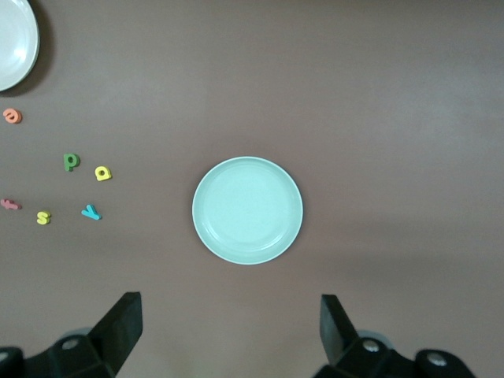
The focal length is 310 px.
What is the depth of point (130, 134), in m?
0.555
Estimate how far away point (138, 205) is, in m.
0.577
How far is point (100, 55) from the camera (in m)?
0.534
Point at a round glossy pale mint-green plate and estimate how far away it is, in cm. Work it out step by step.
Pixel: (247, 210)
Edges: (192, 211), (303, 211)
Size in the image = 303 - 192 = 111 px
Physical size ≈ 20.0 cm
Depth = focal length · physical size / size in the image = 310 · 20.0 / 111 = 55.9 cm
